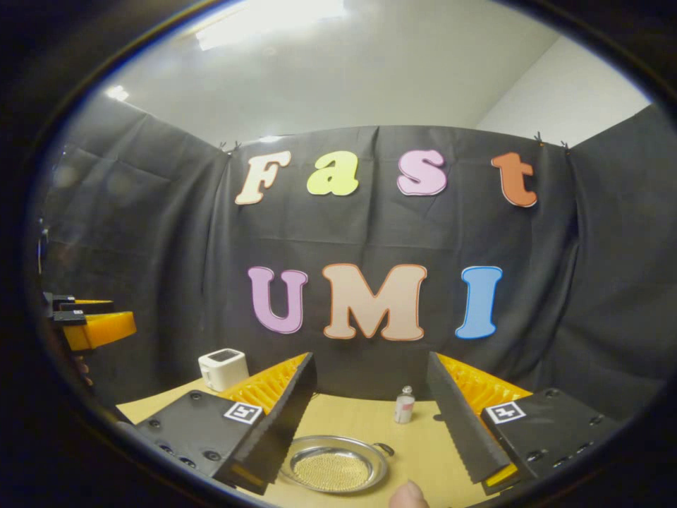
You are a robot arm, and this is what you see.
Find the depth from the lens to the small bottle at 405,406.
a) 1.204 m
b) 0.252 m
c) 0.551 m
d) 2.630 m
c
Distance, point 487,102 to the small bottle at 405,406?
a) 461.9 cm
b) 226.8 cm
b
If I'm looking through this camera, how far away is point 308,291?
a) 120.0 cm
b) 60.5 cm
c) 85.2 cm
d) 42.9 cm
c
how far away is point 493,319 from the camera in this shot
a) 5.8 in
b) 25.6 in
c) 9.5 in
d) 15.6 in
b
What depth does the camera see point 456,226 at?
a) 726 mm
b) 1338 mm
a
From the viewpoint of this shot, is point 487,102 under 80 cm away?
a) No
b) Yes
a
